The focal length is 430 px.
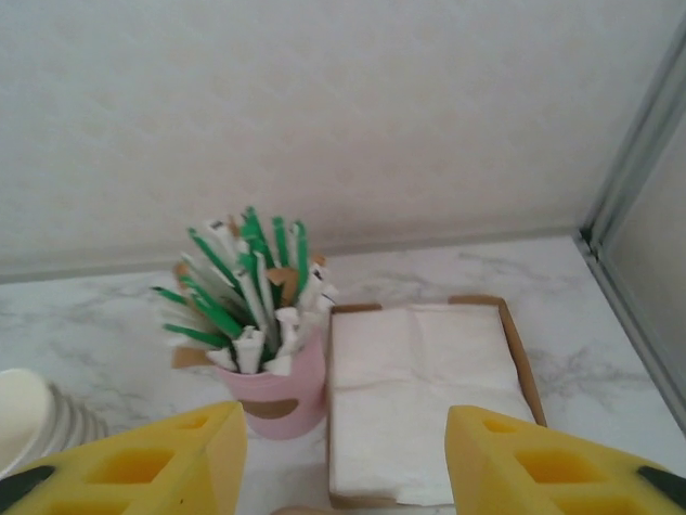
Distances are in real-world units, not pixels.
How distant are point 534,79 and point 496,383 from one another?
0.34m

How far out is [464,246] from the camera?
0.63 metres

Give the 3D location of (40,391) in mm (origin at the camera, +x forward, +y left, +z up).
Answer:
(313, 224, -100)

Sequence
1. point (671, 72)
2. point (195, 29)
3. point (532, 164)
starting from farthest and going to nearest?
1. point (532, 164)
2. point (671, 72)
3. point (195, 29)

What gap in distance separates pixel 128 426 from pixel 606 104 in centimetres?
67.8

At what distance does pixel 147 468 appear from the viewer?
0.07 m

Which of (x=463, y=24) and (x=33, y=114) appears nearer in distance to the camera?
(x=463, y=24)

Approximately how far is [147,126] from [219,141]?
81 millimetres

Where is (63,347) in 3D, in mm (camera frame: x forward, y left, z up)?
(564, 372, -120)

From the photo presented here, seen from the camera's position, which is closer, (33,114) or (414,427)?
(414,427)

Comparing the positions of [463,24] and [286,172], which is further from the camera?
[286,172]

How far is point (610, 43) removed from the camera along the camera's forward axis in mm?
455

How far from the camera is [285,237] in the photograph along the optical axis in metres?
0.37

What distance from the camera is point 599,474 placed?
63 millimetres

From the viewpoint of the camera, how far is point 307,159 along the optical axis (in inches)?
21.43

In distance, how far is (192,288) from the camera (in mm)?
333

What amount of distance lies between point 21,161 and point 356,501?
0.55m

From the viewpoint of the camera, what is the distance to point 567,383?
0.48 metres

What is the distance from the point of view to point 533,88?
1.603 feet

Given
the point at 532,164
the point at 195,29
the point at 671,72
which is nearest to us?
the point at 195,29

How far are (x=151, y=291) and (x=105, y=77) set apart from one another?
29.5cm

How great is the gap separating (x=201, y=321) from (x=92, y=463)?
277mm

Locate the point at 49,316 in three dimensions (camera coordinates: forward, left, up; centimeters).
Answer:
(60.1, 41.6, -8.3)
